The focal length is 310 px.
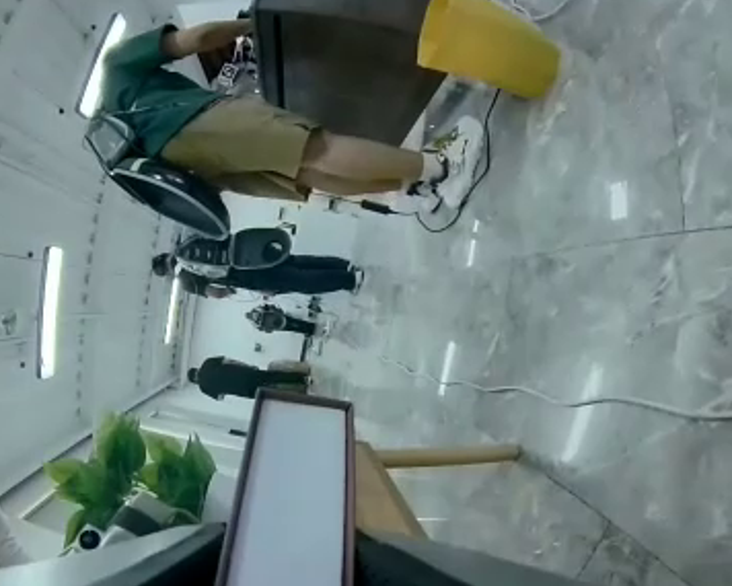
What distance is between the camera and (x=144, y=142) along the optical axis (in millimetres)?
804

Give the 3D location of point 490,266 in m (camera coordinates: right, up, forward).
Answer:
(0.330, 0.077, 0.860)

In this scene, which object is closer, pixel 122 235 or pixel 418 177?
pixel 418 177

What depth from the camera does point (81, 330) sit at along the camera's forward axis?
8.495ft

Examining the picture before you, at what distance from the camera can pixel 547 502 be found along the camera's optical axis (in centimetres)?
44.9

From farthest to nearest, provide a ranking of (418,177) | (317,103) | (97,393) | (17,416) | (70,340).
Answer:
(97,393) > (70,340) > (17,416) > (317,103) > (418,177)

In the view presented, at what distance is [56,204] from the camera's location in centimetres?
206.5

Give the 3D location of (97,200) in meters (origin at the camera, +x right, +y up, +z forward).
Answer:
(-2.877, 1.240, 2.728)

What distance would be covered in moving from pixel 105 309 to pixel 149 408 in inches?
79.96

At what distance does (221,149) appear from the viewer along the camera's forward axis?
850 mm

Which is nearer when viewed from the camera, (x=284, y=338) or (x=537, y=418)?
(x=537, y=418)

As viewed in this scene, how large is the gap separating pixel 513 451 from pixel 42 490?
142.55 inches

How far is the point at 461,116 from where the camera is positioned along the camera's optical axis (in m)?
1.184

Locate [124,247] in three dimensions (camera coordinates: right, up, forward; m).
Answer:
(-3.124, 0.779, 3.423)

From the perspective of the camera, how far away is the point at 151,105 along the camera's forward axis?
800 mm

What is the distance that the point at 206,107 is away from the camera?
82.8 cm

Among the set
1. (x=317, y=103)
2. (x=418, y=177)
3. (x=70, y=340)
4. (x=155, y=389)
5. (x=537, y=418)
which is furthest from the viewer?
(x=155, y=389)

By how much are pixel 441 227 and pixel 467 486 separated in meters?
0.896

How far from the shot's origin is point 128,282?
363.6cm

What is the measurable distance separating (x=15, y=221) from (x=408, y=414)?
3.173 meters

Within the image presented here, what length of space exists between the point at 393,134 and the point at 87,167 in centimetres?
318.6

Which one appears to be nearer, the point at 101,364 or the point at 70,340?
the point at 70,340

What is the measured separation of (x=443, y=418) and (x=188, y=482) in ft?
2.411
